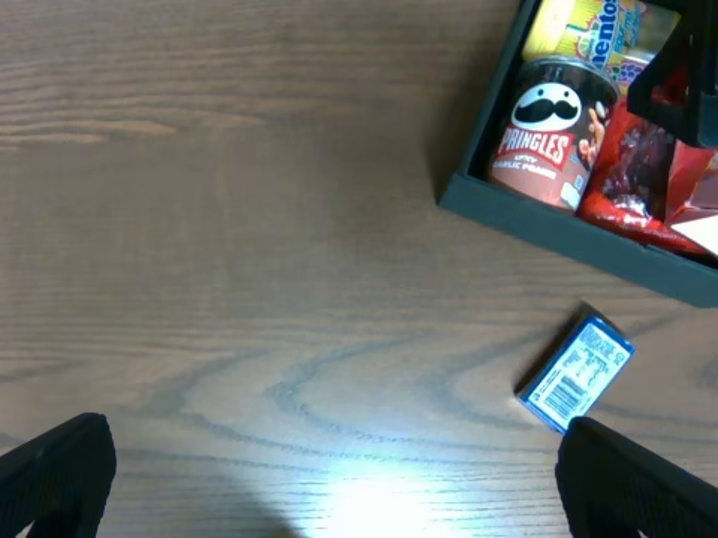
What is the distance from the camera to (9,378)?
369 mm

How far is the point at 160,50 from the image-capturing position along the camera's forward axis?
39.9cm

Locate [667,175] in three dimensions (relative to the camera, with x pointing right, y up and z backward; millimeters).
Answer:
(187, 57, -304)

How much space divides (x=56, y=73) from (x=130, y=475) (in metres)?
0.340

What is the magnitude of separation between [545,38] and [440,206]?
132mm

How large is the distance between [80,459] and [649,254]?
30.4cm

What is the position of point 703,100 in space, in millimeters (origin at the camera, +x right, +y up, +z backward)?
(140, 69, -204)

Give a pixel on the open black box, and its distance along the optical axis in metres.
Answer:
(551, 226), 0.309 metres

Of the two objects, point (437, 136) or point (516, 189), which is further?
point (437, 136)

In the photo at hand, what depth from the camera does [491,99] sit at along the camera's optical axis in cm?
30.0

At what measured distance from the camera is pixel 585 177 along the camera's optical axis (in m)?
0.305

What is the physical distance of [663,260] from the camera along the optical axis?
0.292 metres

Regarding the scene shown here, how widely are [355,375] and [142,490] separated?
0.601ft

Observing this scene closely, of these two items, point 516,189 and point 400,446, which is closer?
point 516,189

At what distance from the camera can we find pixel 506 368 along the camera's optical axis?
360mm

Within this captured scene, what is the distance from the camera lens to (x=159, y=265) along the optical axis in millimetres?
376

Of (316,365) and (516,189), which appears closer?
(516,189)

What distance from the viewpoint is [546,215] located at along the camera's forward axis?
0.963 feet
